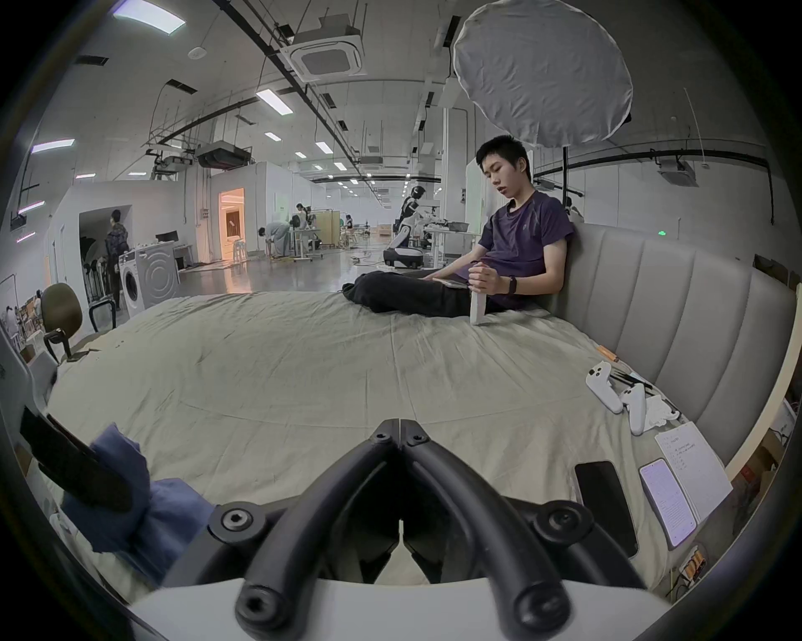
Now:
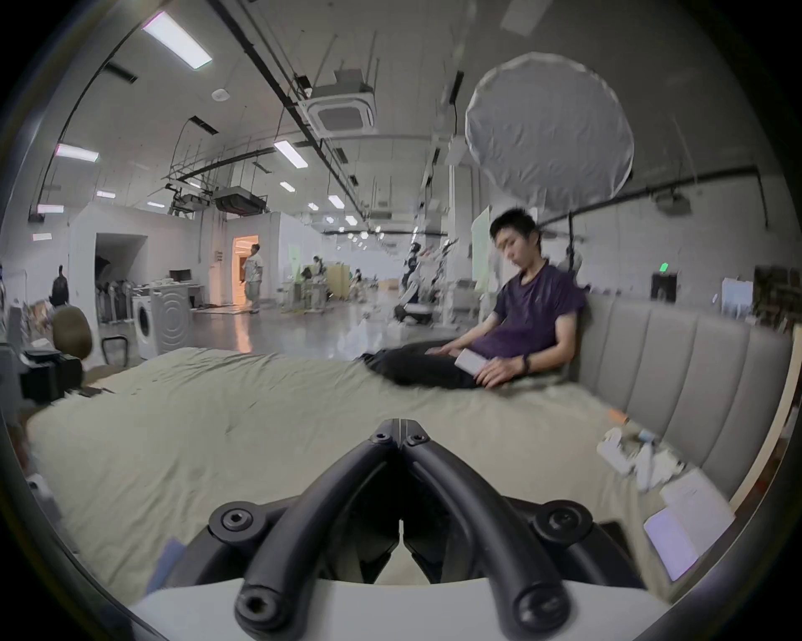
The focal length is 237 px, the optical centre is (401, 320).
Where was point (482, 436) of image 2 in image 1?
[459, 360]
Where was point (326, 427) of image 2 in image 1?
[296, 352]
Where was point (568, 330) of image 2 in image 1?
[556, 259]
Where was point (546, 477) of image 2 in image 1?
[528, 407]
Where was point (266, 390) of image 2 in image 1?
[242, 324]
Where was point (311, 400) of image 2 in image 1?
[285, 329]
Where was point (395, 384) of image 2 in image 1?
[372, 311]
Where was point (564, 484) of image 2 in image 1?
[550, 417]
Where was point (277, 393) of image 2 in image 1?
[252, 325]
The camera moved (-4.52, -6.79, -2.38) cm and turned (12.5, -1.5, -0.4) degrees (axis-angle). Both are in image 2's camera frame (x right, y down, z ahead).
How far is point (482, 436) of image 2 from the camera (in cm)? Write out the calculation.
In image 1: (459, 360)
Lens distortion: too large to triangulate
Depth ≈ 42.4 cm
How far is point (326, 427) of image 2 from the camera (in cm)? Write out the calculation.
In image 1: (296, 352)
Lens distortion: too large to triangulate
Depth ≈ 46.6 cm
